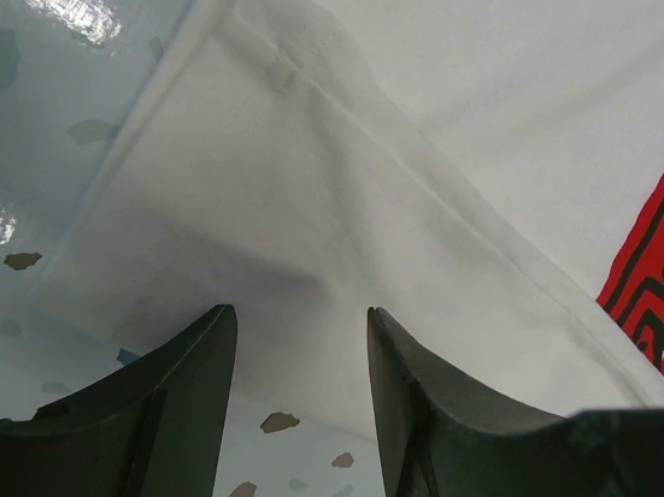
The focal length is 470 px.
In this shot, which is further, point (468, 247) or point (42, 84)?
point (468, 247)

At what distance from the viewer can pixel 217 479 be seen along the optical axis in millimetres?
175

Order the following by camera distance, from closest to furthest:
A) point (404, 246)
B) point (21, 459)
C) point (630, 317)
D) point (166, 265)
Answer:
point (21, 459) < point (166, 265) < point (404, 246) < point (630, 317)

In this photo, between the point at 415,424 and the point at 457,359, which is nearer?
the point at 415,424

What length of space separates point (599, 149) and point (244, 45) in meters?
0.164

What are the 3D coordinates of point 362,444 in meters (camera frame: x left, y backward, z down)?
(-0.013, -0.198, 0.082)

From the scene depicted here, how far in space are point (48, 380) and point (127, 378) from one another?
0.239 feet

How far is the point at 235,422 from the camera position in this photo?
0.563 ft

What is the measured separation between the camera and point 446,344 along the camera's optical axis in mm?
203

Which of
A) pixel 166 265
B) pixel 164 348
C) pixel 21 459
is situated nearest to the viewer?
pixel 21 459

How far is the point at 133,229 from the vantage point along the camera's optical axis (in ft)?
0.460

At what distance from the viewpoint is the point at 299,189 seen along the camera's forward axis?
0.158 meters

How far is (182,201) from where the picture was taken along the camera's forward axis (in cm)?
14.4

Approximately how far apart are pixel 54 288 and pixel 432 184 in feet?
0.433

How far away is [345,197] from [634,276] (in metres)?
0.173

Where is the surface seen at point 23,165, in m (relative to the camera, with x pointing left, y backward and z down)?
(0.084, -0.125, -0.023)

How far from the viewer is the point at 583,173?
0.210m

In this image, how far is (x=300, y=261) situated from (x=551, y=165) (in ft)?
0.387

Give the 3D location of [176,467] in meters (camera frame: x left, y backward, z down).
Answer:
(0.029, -0.087, 0.041)

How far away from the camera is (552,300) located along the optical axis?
0.223 metres

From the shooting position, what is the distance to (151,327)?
0.492 feet

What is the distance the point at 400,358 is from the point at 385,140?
0.091 meters

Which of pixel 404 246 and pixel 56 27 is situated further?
pixel 404 246
